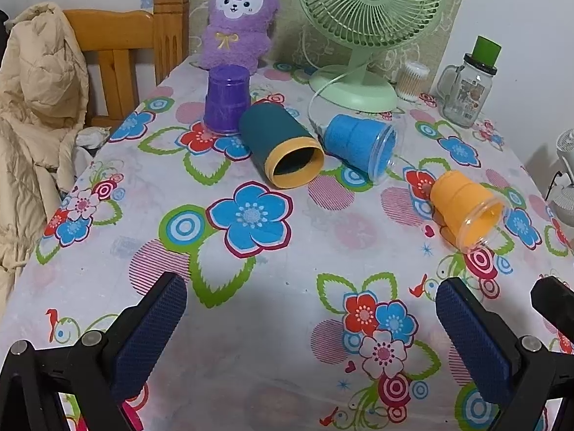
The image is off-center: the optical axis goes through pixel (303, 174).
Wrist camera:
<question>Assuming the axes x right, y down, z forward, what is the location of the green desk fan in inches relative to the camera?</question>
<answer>(3.1, -9.5, 13.8)</answer>
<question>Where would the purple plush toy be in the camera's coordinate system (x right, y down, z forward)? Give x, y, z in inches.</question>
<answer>(-4.8, -11.9, 18.0)</answer>
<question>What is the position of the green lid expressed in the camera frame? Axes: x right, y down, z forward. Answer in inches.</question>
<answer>(13.0, -10.0, 17.6)</answer>
